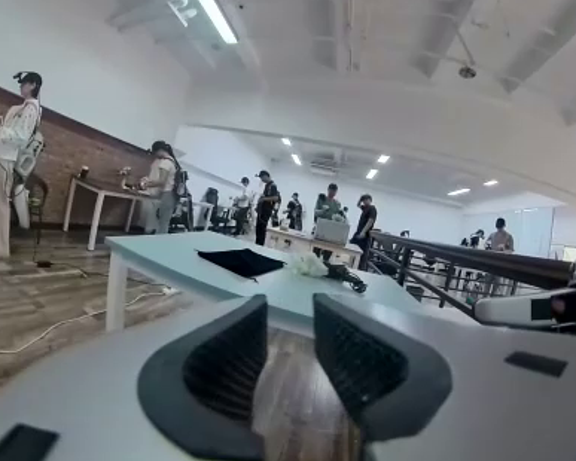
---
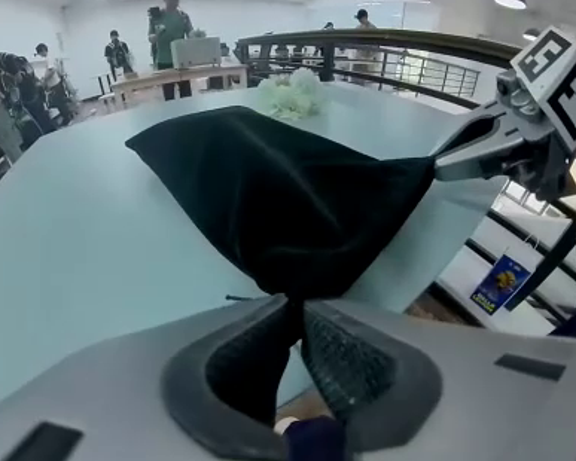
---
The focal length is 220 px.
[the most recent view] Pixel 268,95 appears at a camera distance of 0.4 metres.
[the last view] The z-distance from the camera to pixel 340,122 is 0.4 metres.
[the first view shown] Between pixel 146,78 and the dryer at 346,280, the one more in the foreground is the dryer at 346,280.
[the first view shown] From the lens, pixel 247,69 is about 3.1 metres away.
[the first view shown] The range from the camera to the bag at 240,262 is 0.9 metres.
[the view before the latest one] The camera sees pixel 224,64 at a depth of 3.2 metres.
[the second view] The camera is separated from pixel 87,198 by 0.2 metres.
